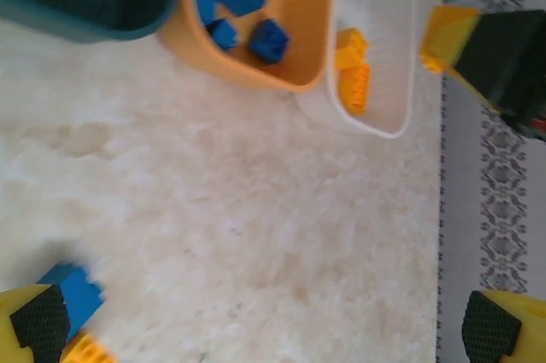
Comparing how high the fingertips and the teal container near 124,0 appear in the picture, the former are lower.
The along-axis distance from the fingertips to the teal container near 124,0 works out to 0.277 meters.
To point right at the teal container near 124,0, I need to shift 0.109 meters to the left and 0.032 meters up.
